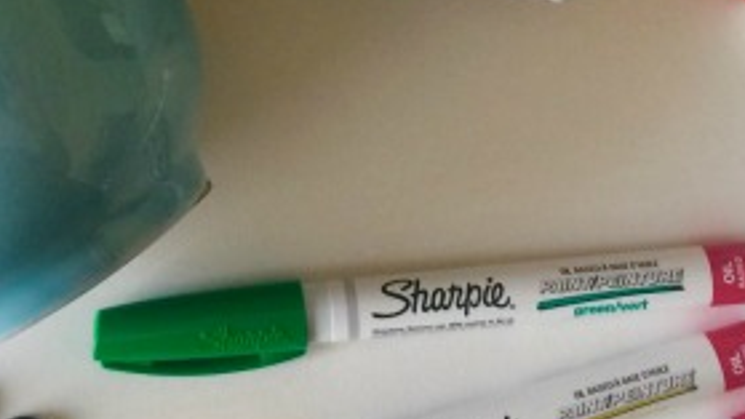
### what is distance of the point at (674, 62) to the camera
42.0 centimeters

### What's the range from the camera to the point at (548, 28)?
41.9 centimeters

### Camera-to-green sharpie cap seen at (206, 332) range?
41.1 centimeters

